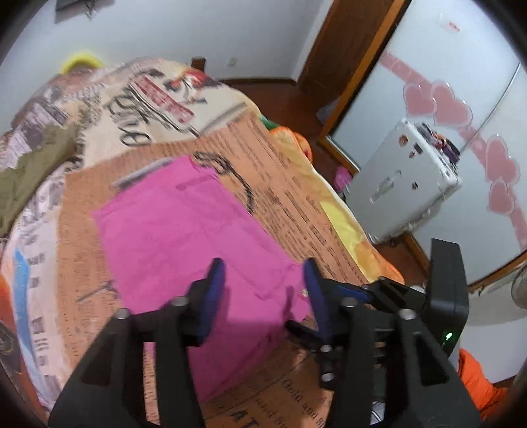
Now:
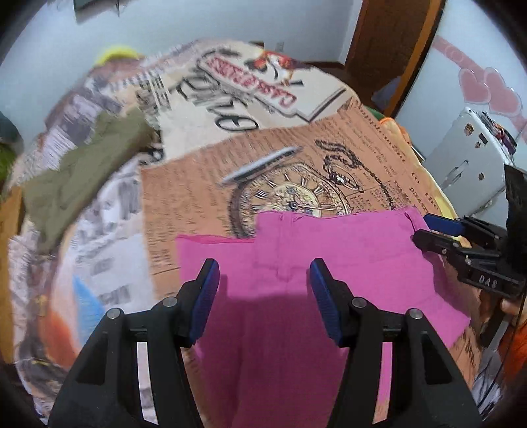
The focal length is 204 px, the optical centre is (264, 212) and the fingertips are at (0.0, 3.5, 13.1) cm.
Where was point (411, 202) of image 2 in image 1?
[281, 205]
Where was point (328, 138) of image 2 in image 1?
[208, 149]
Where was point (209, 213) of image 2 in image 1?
[97, 207]
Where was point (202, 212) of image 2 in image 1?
[94, 206]
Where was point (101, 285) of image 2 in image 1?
[29, 252]
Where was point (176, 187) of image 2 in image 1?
[84, 188]
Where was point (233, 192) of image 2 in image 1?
[117, 192]
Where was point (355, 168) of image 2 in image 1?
[224, 174]
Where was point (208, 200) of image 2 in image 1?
[101, 197]
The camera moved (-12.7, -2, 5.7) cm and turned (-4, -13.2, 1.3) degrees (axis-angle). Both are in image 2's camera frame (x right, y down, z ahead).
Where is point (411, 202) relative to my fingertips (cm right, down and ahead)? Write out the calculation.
In image 1: (281, 205)
Lens distortion: too large to triangulate
Depth by eye ≈ 25.5 cm
Right of the camera ≈ 22.7 cm
Down from the camera ≈ -1.5 cm
Offset = (right, down, depth) - fingertips = (22.7, -1.5, 25.5) - (0.0, 3.5, 13.1) = (22.7, -5.0, 12.4) cm
Would the fingertips close on that exact spot? no
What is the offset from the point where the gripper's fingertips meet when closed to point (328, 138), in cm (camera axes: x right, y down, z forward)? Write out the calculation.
In image 1: (208, 149)
Lens distortion: too large to triangulate
Depth by eye ≈ 30.3 cm
Right of the camera ≈ 10.3 cm
Down from the camera ≈ -11.9 cm
Offset = (right, down, depth) - fingertips = (10.3, -11.9, 30.3) - (0.0, 3.5, 13.1) = (10.3, -15.4, 17.2) cm
Would the fingertips close on that exact spot? no
